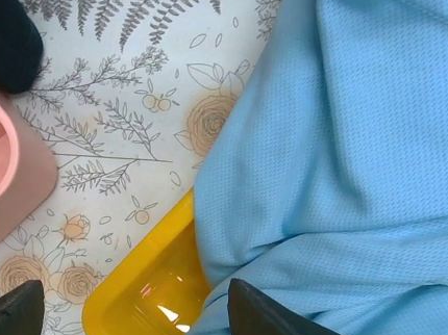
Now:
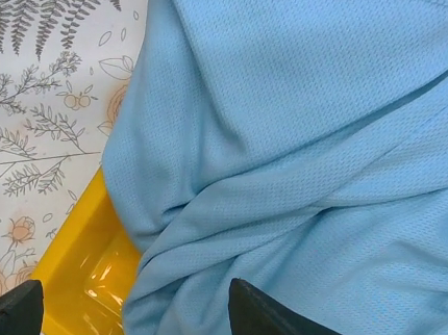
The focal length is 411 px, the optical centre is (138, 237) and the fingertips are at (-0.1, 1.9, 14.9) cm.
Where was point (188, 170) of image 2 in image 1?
[283, 210]
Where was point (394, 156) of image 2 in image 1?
out of view
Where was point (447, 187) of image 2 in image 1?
out of view
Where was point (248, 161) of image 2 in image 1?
[366, 222]
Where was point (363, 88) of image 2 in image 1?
out of view
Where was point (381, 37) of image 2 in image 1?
out of view
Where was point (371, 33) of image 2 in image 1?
out of view
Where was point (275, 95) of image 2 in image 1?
[413, 160]
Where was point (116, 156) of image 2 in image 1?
[211, 182]
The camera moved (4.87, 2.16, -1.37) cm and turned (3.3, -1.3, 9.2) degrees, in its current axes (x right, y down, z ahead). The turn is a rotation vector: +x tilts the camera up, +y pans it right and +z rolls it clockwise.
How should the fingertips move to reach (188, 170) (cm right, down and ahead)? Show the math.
Same point in image 1: (283, 210)
Lens distortion: small
Corrected for the turn = (283, 210) rotated by (-3.3, 1.3, -9.2) degrees = (289, 210)
Shift in x = 289 - 188 = 101 px
Pixels from centre = 289 - 138 = 151 px
Depth = (focal length * move right - pixels from centre * move ahead) / shift = (411 * 4.87 - 151 * (-1.37)) / 101 = (2001.57 - (-206.87)) / 101 = 2208.44 / 101 = 21.9 cm
Right of the camera = (x - centre x) * depth / focal length = (188 - 138) * 21.9 / 411 = 2.7 cm
Down from the camera = (y - centre y) * depth / focal length = (170 - 237) * 21.9 / 411 = -3.6 cm
Offset = (right, down, depth) - fingertips = (2.7, -3.6, 21.9) - (-0.1, 1.9, 14.9) = (2.8, -5.5, 7.0) cm
Would the fingertips close on that exact spot? no
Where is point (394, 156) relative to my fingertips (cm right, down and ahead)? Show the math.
Same point in image 1: out of view, so can't triangulate
Estimated depth ≈ 16.1 cm
Right of the camera = (x - centre x) * depth / focal length = (394 - 138) * 16.1 / 411 = 10.0 cm
Down from the camera = (y - centre y) * depth / focal length = (156 - 237) * 16.1 / 411 = -3.2 cm
Offset = (right, down, depth) - fingertips = (10.0, -3.2, 16.1) - (-0.1, 1.9, 14.9) = (10.1, -5.1, 1.2) cm
Would the fingertips close on that exact spot? no
